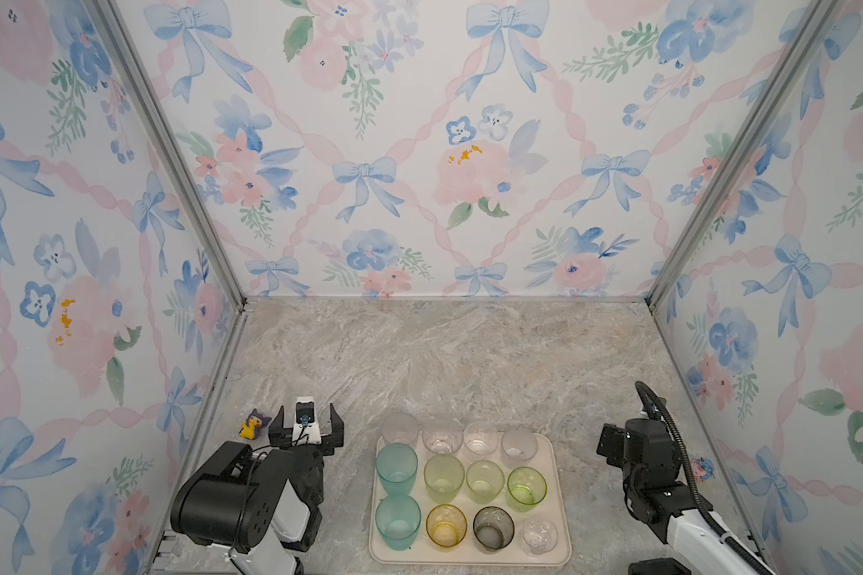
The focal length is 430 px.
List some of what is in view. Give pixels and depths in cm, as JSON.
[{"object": "yellow amber cup", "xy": [447, 525], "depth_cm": 84.0}, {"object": "clear smooth cup", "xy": [440, 438], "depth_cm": 96.1}, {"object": "clear textured cup", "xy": [399, 429], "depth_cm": 94.8}, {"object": "clear cup", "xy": [549, 410], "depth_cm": 102.1}]
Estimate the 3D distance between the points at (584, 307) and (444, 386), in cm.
49.6
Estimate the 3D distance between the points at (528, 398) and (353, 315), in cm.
52.4
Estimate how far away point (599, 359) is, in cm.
111.7
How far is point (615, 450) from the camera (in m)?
0.79
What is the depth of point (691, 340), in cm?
112.3
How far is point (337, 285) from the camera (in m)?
1.25
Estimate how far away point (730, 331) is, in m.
0.98
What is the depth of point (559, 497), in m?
0.88
